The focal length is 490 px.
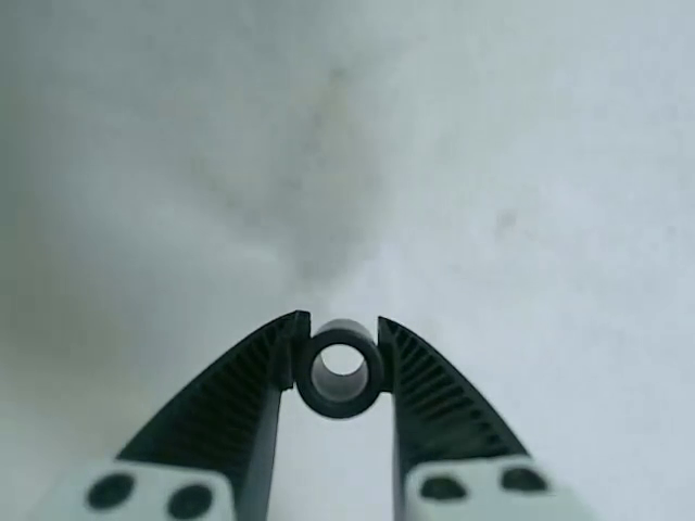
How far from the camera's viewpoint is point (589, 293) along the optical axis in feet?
0.469

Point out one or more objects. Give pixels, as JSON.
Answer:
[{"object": "sleeve", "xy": [340, 371]}]

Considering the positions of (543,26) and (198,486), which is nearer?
(198,486)

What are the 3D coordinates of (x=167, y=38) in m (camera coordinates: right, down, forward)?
(-0.045, -0.053, 0.116)

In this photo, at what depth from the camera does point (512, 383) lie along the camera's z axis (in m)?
0.159

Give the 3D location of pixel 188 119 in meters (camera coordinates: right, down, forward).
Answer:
(-0.043, -0.036, 0.125)

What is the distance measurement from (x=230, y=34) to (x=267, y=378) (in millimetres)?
80

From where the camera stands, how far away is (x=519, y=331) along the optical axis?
150 millimetres

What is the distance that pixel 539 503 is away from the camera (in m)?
0.071

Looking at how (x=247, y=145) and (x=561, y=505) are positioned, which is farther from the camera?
(x=247, y=145)

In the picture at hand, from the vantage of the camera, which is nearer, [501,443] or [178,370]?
[501,443]

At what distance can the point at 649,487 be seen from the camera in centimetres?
18.0

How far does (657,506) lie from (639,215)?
123 mm

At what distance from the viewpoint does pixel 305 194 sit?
132mm

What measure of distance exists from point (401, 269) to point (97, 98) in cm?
9.1

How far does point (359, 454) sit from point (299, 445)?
0.86 inches

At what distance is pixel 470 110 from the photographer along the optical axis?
4.77 inches

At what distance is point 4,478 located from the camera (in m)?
0.192
